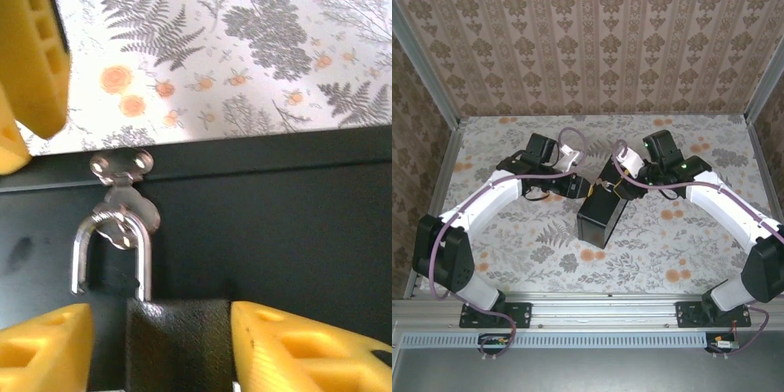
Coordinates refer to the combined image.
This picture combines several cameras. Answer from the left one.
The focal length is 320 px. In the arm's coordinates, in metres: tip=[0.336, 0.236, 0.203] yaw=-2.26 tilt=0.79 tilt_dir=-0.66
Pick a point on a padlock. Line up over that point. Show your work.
Padlock: at (178, 341)
Going straight down, the gripper lands at: (161, 317)
Gap right in the image ~ 0.004 m
Gap up in the image ~ -0.007 m
Image right, in the arm's axes = (cos(yaw), sin(yaw)) = (cos(-2.26), sin(-2.26)) = (-0.636, -0.772)
Image up, in the arm's axes = (-sin(yaw), cos(yaw)) = (0.772, -0.636)
Move = gap right * image right + gap up * image up = 0.004 * (-0.636, -0.772) + (-0.007) * (0.772, -0.636) = (-0.008, 0.001) m
Goal = tip + move = (0.336, 0.236) + (-0.008, 0.001) = (0.328, 0.237) m
Length of the move = sqrt((-0.008)**2 + 0.001**2) = 0.008 m
Lined up already (within 0.02 m)? 0.008 < 0.02, so yes
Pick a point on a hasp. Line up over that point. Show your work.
Hasp: at (123, 172)
Going straight down, the gripper lands at: (161, 317)
Gap right in the image ~ -0.013 m
Gap up in the image ~ 0.050 m
Image right, in the arm's axes = (cos(yaw), sin(yaw)) = (cos(-2.26), sin(-2.26)) = (-0.636, -0.772)
Image up, in the arm's axes = (-sin(yaw), cos(yaw)) = (0.772, -0.636)
Move = gap right * image right + gap up * image up = -0.013 * (-0.636, -0.772) + 0.050 * (0.772, -0.636) = (0.047, -0.022) m
Goal = tip + move = (0.336, 0.236) + (0.047, -0.022) = (0.383, 0.214) m
Length of the move = sqrt(0.047**2 + (-0.022)**2) = 0.052 m
Lined up already (within 0.02 m)? 0.052 >= 0.02, so no
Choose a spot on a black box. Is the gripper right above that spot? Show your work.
Black box: at (286, 220)
Going straight down, the gripper lands at: (161, 317)
Gap right in the image ~ 0.043 m
Gap up in the image ~ 0.031 m
Image right, in the arm's axes = (cos(yaw), sin(yaw)) = (cos(-2.26), sin(-2.26)) = (-0.636, -0.772)
Image up, in the arm's axes = (-sin(yaw), cos(yaw)) = (0.772, -0.636)
Move = gap right * image right + gap up * image up = 0.043 * (-0.636, -0.772) + 0.031 * (0.772, -0.636) = (-0.003, -0.053) m
Goal = tip + move = (0.336, 0.236) + (-0.003, -0.053) = (0.333, 0.183) m
Length of the move = sqrt((-0.003)**2 + (-0.053)**2) = 0.053 m
Lined up (within 0.02 m)? 0.053 >= 0.02, so no
